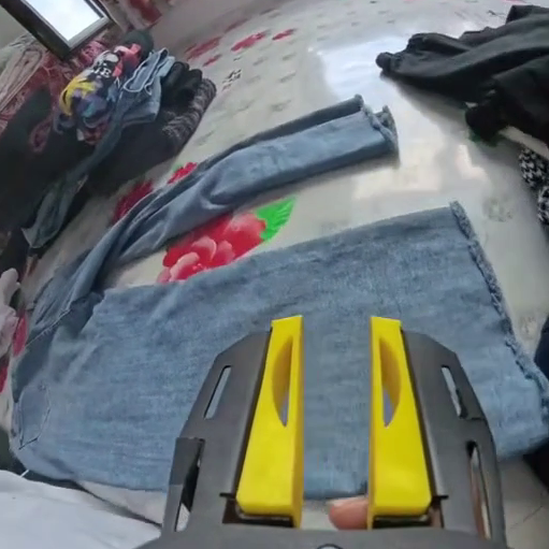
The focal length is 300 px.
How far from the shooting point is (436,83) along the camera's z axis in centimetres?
40.5

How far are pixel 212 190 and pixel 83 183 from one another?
2.152ft

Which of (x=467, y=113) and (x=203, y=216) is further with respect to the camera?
(x=203, y=216)

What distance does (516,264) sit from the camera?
0.838ft

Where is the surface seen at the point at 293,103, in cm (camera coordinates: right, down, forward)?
(3.1, -36.2, 59.6)

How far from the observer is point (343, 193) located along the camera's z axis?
40.2cm

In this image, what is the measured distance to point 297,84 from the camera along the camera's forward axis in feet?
2.103

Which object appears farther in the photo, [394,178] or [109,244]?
[109,244]

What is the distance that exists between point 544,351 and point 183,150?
0.789 m

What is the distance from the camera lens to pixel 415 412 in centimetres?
6.8

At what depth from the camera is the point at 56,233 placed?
3.037 feet

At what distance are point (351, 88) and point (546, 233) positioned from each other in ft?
1.498

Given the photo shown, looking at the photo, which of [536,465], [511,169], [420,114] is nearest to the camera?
[536,465]

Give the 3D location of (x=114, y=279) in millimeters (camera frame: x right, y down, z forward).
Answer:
(-323, 1, 573)

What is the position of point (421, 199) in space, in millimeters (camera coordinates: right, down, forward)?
(179, -99, 345)

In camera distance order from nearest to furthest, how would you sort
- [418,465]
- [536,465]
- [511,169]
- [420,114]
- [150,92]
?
1. [418,465]
2. [536,465]
3. [511,169]
4. [420,114]
5. [150,92]

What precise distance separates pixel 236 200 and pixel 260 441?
444 mm

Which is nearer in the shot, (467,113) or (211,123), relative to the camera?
(467,113)

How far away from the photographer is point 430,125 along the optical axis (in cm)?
40.5

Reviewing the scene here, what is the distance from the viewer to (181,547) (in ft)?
0.132

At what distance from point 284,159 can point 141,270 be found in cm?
31.6

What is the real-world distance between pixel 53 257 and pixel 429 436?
3.736ft

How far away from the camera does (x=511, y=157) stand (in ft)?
1.040
